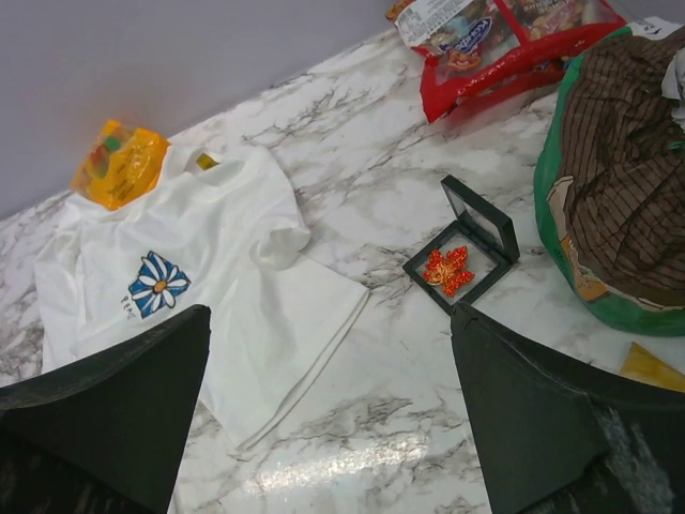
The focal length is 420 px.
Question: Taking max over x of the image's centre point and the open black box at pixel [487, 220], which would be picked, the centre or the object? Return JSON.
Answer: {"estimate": "the object"}

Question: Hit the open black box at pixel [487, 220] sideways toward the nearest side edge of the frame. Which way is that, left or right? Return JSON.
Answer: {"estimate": "right"}

